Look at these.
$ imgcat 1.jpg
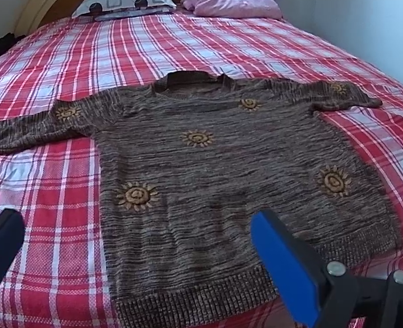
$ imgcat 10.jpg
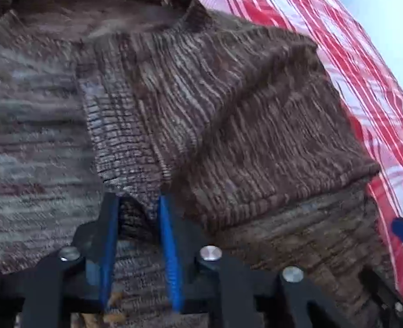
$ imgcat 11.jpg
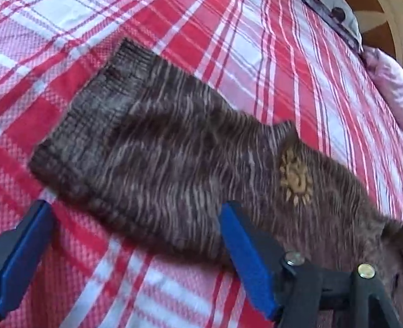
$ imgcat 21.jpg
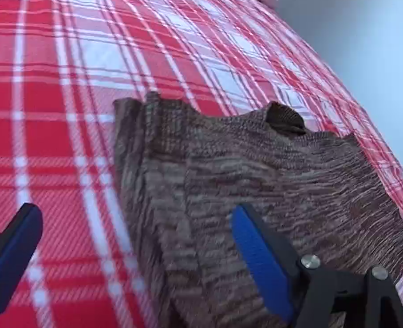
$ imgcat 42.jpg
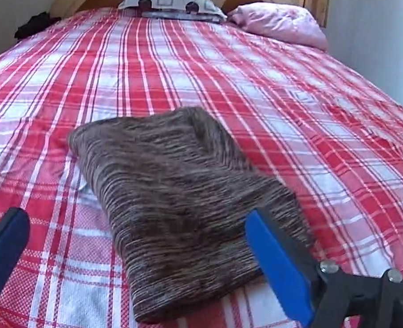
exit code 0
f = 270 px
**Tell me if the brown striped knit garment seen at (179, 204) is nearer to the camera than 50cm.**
Yes.

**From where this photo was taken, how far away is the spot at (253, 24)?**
137.4cm.

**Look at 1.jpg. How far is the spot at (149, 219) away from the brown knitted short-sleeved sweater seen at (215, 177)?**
11.1cm.

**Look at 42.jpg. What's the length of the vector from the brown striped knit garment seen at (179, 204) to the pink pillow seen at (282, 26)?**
150.0cm.

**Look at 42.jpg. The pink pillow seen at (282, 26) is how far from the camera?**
139.4cm.

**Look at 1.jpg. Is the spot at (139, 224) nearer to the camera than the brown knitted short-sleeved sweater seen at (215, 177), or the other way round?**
The spot at (139, 224).

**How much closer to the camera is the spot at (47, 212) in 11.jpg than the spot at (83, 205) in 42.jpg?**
18.0cm.

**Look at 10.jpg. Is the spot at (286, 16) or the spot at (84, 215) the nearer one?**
The spot at (84, 215).

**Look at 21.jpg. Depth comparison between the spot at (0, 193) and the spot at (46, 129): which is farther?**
The spot at (46, 129).

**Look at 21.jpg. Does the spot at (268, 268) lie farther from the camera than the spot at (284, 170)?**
No.

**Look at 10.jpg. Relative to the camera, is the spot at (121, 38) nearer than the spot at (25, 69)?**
No.

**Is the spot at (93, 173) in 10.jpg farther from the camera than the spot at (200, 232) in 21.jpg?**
No.

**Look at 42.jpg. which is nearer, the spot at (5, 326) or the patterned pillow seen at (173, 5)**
The spot at (5, 326).

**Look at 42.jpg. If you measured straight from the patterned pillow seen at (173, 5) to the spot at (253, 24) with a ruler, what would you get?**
47.3cm.

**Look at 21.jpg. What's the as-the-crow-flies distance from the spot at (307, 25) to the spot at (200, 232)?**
227.3cm.

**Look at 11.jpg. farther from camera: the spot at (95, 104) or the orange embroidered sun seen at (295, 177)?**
The orange embroidered sun seen at (295, 177).

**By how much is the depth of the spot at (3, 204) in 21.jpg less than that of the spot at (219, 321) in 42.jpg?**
8.4cm.

